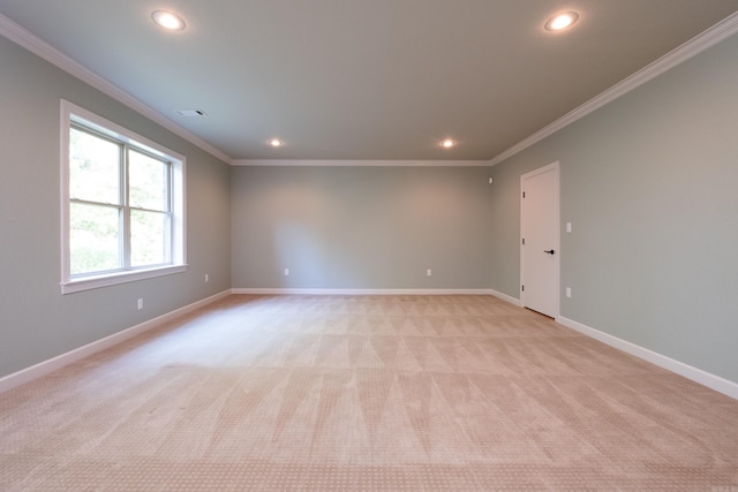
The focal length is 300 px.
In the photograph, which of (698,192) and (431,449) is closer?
(431,449)

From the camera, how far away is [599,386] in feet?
7.24

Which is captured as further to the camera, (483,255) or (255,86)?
(483,255)

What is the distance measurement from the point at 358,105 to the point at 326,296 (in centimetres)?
341

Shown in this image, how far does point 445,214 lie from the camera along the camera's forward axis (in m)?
5.79

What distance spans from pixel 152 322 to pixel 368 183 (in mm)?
4001

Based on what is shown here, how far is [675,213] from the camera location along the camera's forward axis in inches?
96.3

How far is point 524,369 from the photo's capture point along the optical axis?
2.50 m

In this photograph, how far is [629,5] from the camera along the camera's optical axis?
1887 mm

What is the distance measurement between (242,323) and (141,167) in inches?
90.8

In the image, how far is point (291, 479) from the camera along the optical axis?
53.5 inches

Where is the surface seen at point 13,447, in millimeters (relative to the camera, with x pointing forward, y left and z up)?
(1532, 1837, -1042)

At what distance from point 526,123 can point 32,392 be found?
5.42 metres

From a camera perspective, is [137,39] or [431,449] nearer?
[431,449]

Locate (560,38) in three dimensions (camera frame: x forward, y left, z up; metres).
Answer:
(2.20, -1.43, 1.54)

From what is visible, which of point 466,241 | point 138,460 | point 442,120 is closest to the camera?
point 138,460

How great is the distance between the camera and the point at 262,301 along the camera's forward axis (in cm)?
511

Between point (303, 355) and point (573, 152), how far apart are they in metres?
3.84

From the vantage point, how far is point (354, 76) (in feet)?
8.91

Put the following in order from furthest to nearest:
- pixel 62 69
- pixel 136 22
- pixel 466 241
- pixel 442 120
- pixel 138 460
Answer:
1. pixel 466 241
2. pixel 442 120
3. pixel 62 69
4. pixel 136 22
5. pixel 138 460

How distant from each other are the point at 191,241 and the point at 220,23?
10.8 ft

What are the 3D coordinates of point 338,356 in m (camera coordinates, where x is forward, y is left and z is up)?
(2.76, 0.28, -1.03)

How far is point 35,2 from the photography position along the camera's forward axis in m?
1.88
